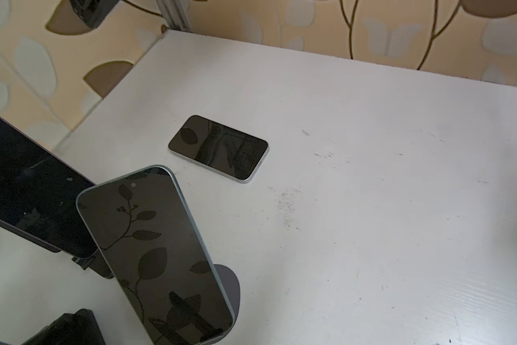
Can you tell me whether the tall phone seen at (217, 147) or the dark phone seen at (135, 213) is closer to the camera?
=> The dark phone.
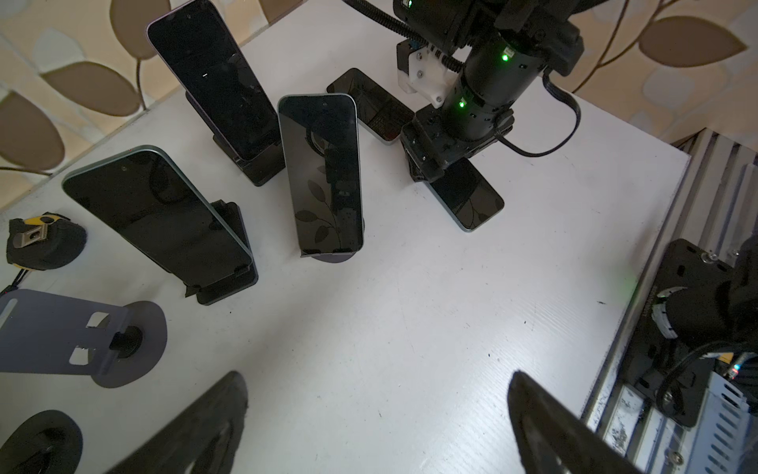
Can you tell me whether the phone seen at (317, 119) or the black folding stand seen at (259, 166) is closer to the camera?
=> The phone.
